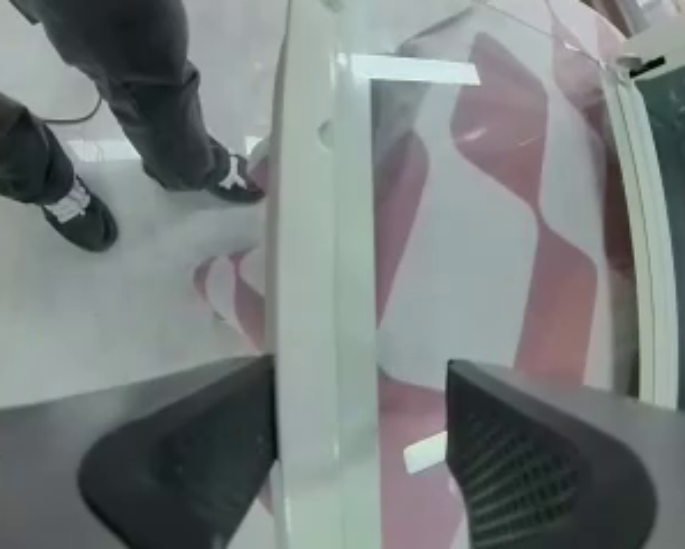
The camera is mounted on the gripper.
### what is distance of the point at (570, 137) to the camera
Estimated at 17 centimeters.

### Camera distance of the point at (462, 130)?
It's 14 centimeters away.

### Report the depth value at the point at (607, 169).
Approximately 19 centimeters.

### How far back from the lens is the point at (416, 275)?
I'd estimate 13 centimeters.

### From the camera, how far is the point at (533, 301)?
I'd say 15 centimeters.

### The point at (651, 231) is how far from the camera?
It's roughly 17 centimeters from the lens.

